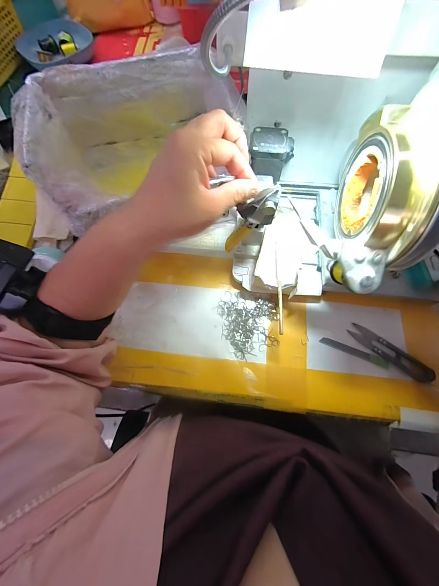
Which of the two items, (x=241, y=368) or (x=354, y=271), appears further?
(x=241, y=368)

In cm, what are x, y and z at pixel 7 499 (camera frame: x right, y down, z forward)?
(-12.7, 12.4, 14.6)

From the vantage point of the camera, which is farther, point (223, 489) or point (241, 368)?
point (241, 368)

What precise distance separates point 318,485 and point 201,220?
0.228 m

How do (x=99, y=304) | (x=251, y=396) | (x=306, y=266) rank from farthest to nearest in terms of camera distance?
1. (x=306, y=266)
2. (x=251, y=396)
3. (x=99, y=304)

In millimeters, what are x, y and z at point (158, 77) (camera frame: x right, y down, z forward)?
(-78, -274, 308)

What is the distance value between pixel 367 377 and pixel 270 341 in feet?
0.400

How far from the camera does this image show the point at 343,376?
0.952ft

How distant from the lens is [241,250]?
0.318 metres

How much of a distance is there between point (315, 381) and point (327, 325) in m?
0.072

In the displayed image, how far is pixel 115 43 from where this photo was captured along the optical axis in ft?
1.852

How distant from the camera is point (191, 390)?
0.289m

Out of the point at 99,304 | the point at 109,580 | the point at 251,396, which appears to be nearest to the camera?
the point at 109,580

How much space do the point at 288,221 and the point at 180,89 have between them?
0.224 m

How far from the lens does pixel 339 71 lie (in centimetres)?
17.7

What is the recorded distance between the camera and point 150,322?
315mm

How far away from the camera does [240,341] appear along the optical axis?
306 mm

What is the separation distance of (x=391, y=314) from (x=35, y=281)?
40.0 centimetres

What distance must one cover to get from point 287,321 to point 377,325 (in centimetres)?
11.5

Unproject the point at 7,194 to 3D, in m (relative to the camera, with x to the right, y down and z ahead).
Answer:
(-0.324, -0.151, 0.369)

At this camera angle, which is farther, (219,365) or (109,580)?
(219,365)

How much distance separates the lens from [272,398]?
0.284m

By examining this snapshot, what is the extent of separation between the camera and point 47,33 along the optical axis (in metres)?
0.555
